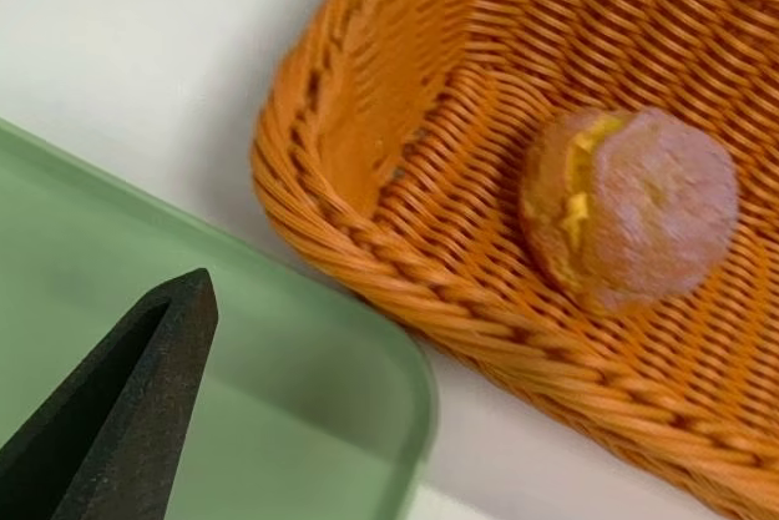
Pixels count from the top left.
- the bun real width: 7.3 cm.
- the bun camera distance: 26.1 cm.
